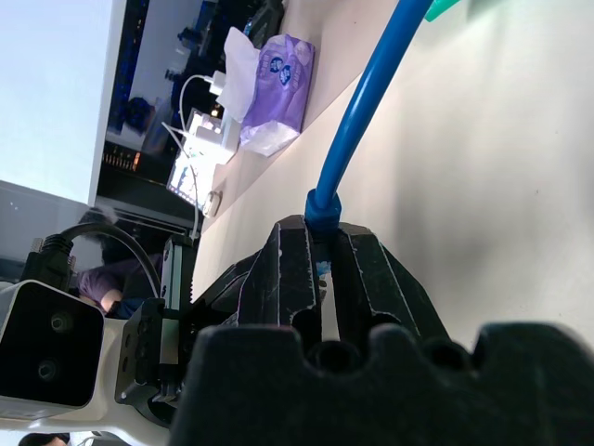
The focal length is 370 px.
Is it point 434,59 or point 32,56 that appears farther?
point 32,56

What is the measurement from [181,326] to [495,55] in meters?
0.208

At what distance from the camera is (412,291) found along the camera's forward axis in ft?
0.247

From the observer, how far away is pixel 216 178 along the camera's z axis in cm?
72.3

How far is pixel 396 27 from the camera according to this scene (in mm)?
74

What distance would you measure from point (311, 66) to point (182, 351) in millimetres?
343

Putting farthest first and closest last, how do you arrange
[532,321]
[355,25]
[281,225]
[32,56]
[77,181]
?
[77,181] > [32,56] > [355,25] > [532,321] > [281,225]

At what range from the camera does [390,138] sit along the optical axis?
25.1 cm

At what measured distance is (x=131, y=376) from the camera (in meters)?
0.140

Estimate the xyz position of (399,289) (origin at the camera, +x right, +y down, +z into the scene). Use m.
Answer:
(0.022, 0.013, 0.074)

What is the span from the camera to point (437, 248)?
18.8 centimetres

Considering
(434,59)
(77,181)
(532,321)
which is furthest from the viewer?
(77,181)

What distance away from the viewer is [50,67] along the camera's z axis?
0.842 metres

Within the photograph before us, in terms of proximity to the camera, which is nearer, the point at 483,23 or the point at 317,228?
the point at 317,228

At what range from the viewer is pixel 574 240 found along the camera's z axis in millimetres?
133

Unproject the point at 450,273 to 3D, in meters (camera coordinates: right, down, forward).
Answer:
(0.076, 0.024, 0.176)

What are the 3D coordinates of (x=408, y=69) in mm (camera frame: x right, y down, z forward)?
(81, -107, 254)

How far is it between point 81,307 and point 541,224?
7.58 inches

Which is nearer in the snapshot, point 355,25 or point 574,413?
point 574,413

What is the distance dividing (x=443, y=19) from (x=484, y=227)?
153mm

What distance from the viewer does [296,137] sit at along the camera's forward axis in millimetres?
394

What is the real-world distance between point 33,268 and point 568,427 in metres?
0.187

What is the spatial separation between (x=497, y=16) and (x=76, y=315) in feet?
0.845
